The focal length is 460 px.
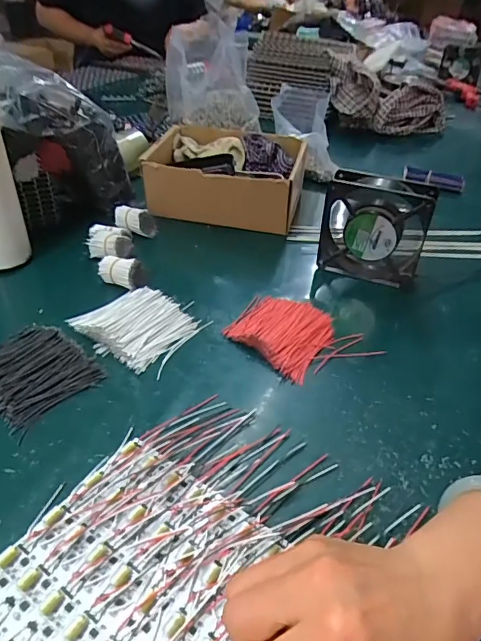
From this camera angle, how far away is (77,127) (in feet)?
1.82

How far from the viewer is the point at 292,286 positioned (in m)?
0.55

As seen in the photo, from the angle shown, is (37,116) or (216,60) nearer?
(37,116)

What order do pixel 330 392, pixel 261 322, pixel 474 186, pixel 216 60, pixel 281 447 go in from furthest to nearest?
pixel 474 186, pixel 216 60, pixel 261 322, pixel 330 392, pixel 281 447

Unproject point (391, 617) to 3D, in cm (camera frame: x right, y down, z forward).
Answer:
(6.8, 13.3, 20.5)

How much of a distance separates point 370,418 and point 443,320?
0.19m

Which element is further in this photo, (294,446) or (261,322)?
(261,322)

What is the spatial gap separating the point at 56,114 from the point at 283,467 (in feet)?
1.54

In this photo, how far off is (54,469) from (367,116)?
3.145ft

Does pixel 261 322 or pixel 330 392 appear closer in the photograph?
pixel 330 392

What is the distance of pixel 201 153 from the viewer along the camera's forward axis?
2.248 feet

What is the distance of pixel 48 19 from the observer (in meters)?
1.30

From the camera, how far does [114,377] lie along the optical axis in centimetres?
42.6

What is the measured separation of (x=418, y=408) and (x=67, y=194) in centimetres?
51.7

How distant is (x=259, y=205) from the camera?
61.4cm

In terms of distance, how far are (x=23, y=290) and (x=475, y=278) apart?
1.852ft

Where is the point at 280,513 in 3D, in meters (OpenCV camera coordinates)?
(0.028, 0.137, 0.324)

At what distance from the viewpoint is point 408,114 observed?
103.9 centimetres

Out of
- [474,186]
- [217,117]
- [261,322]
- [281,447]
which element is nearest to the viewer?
[281,447]

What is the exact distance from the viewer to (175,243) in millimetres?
616

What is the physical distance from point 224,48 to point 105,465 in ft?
1.75

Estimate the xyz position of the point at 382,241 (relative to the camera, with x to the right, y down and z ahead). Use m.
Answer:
(0.165, -0.091, 0.528)

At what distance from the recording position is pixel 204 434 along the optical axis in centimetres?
37.9
